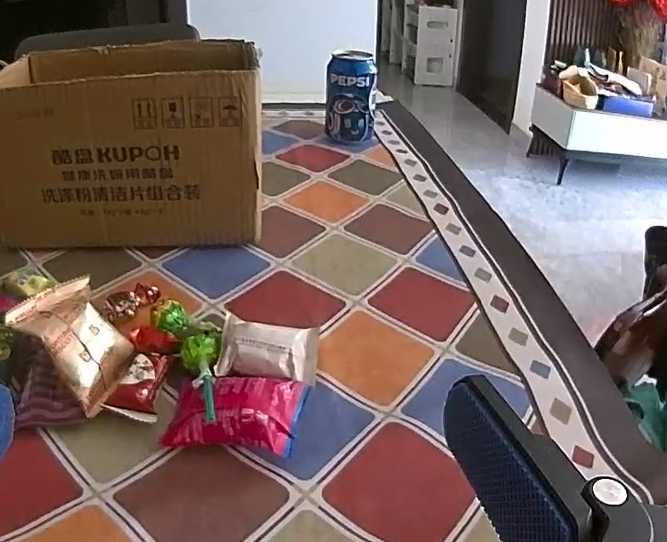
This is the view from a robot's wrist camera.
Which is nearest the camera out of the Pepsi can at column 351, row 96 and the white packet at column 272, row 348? white packet
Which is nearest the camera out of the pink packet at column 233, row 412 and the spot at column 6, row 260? pink packet at column 233, row 412
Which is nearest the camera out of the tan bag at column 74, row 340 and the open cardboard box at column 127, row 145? tan bag
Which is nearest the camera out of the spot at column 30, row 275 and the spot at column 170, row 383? spot at column 170, row 383
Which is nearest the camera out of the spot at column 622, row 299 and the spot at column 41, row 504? spot at column 41, row 504
